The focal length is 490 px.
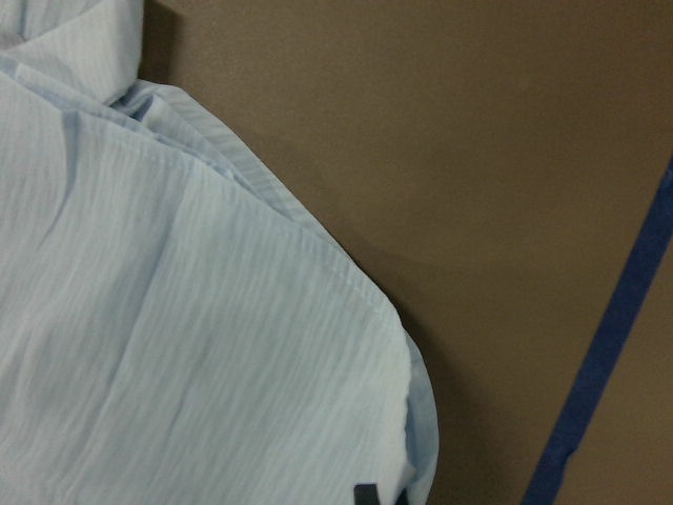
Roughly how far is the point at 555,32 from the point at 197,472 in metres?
0.22

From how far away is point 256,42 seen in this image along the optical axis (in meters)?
0.20

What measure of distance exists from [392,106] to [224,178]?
7.1 centimetres

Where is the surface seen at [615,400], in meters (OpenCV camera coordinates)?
(0.098, 0.053, 0.171)

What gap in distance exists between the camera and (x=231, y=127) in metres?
0.20

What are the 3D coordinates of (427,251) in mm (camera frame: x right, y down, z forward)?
(34, 0, 184)

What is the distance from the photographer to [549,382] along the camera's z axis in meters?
0.18

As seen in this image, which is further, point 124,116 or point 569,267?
point 124,116

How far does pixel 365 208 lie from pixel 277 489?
11.9 centimetres

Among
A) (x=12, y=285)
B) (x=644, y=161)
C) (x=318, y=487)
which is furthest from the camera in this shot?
(x=12, y=285)

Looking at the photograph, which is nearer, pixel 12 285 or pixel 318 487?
pixel 318 487

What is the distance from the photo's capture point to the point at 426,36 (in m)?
0.18

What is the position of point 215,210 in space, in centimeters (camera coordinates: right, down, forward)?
(-4.9, -1.6, 19.5)

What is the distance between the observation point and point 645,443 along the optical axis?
17.0 cm

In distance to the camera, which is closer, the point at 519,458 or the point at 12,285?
the point at 519,458

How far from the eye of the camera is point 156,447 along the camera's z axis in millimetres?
207

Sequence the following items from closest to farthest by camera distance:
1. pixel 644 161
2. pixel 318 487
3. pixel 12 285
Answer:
pixel 644 161 → pixel 318 487 → pixel 12 285

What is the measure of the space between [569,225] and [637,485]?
0.310ft

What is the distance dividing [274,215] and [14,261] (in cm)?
12.6

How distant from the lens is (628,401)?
17.0 centimetres

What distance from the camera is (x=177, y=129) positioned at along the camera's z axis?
7.83 inches

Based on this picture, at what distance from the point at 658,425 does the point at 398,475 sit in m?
0.09

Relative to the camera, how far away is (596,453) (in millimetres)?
173
